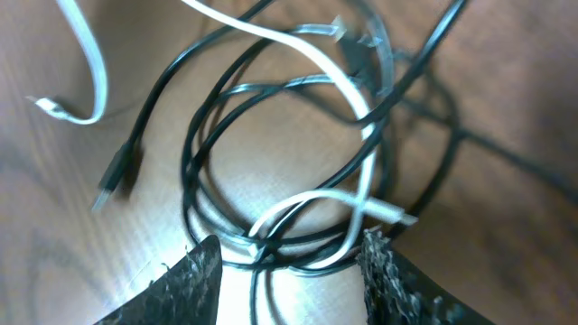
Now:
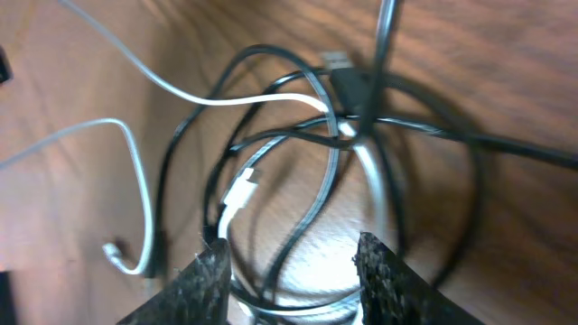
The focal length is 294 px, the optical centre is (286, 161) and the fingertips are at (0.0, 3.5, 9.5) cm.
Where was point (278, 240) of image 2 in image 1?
[252, 174]
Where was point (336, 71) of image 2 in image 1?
[344, 40]
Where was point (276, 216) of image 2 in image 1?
[256, 153]
